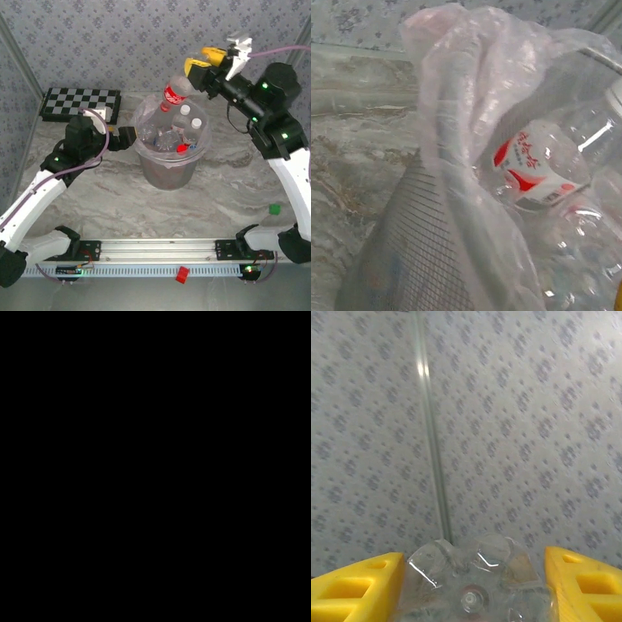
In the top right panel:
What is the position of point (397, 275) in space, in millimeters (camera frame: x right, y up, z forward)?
(-40, -70, 201)

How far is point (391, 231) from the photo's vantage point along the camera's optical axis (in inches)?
8.52

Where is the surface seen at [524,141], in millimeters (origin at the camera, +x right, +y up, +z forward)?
(43, 10, 269)

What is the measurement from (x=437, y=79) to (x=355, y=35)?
48.3cm

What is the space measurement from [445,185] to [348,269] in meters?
0.274

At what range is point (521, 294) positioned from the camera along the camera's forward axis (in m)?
0.104

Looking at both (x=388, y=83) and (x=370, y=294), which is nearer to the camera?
(x=370, y=294)

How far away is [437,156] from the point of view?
0.422 ft

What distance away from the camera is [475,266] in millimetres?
107

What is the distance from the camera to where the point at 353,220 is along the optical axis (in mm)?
395

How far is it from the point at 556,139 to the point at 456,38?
13.0 centimetres

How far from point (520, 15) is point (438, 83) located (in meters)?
0.618

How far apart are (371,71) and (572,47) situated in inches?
15.21

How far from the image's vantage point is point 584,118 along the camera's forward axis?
10.70 inches

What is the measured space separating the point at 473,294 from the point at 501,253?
0.60 inches

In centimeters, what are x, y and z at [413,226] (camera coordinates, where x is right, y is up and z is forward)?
(-3.0, -3.9, 19.1)

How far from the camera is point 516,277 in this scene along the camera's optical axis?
10.6 cm

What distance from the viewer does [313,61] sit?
504 millimetres

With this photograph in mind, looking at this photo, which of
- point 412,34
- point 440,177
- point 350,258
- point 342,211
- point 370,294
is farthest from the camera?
point 342,211

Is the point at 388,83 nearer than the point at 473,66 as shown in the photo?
No

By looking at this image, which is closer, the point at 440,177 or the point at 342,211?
the point at 440,177

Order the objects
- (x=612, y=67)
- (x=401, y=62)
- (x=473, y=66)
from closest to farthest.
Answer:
(x=473, y=66)
(x=612, y=67)
(x=401, y=62)

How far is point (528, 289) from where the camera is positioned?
0.106 meters
